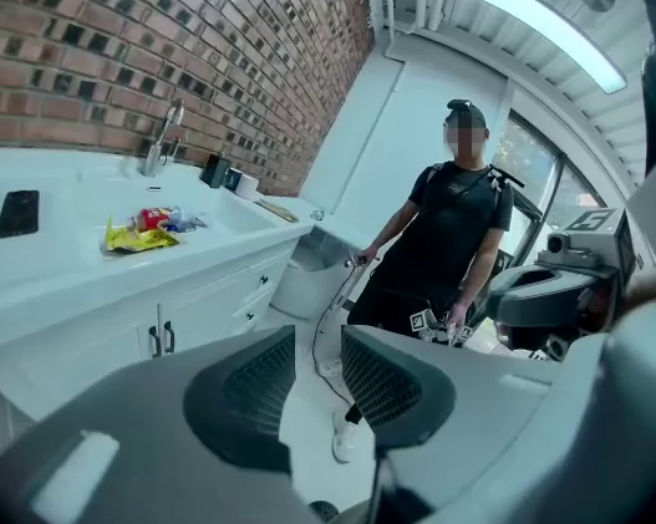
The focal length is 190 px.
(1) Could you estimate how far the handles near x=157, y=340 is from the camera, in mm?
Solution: 320 millimeters.
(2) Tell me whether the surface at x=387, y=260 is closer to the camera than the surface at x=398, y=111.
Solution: Yes.
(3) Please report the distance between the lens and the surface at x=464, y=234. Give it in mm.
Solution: 666 millimeters.
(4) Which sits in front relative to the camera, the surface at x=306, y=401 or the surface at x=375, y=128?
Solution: The surface at x=306, y=401.
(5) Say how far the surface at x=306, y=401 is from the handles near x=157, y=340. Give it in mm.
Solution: 861 millimeters.
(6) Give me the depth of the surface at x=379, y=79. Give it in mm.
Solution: 1188 millimeters.
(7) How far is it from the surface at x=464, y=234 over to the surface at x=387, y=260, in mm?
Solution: 367 millimeters.
